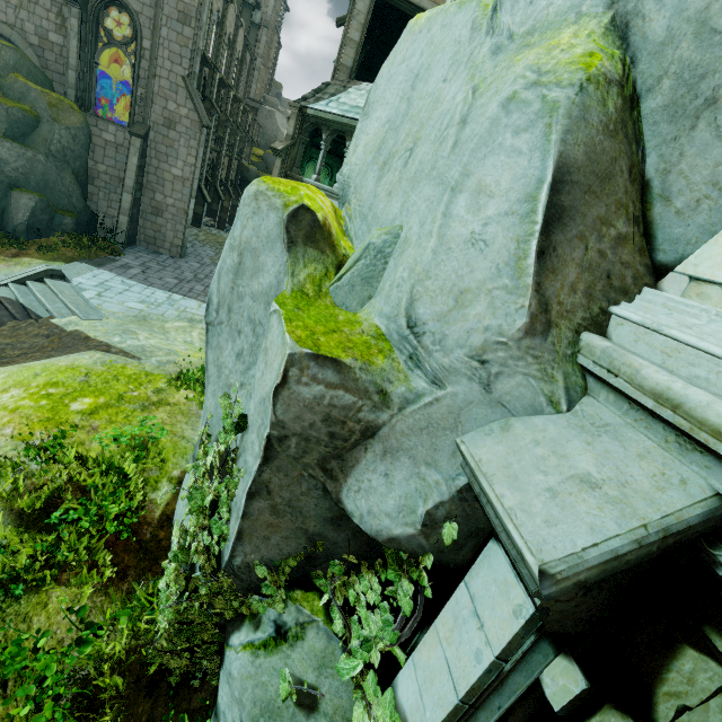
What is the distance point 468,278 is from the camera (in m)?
2.31

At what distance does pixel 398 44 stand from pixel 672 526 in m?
5.37

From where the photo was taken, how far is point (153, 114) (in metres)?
19.1

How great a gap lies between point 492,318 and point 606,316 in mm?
707

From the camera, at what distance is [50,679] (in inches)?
145

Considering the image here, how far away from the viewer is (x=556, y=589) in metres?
1.47

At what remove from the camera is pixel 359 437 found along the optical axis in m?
2.69

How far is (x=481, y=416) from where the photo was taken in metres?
2.28

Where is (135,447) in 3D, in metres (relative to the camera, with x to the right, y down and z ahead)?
(-4.17, 1.60, 6.70)

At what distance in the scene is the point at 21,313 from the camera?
12086mm

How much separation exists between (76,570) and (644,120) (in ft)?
24.2

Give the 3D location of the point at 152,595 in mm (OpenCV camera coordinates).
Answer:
(-2845, 3199, 4934)

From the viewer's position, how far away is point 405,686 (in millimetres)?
2777

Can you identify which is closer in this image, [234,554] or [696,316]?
[696,316]

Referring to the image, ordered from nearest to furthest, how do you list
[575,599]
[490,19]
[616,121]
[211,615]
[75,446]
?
[575,599]
[616,121]
[490,19]
[211,615]
[75,446]

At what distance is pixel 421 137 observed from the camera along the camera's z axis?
321cm

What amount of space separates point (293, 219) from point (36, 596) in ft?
18.0

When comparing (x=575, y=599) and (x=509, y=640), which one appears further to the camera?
(x=509, y=640)

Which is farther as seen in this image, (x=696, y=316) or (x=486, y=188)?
(x=486, y=188)

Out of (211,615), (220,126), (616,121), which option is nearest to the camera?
(616,121)

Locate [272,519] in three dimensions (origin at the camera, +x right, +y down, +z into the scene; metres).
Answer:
(-0.81, 1.45, 3.30)

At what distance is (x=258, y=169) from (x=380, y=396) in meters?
59.8

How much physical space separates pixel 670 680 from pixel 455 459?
1.34 metres
